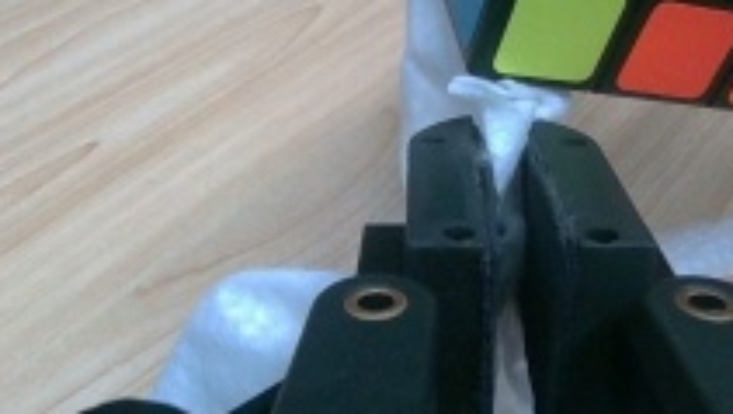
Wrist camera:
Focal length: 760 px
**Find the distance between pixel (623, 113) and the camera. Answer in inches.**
The camera is 9.6in from pixel (623, 113).

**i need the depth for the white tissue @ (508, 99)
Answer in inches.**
4.0in from the camera.

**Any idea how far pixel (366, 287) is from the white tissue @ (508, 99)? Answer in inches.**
Looks like 1.6in.

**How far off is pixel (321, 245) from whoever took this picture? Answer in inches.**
8.3in, roughly.

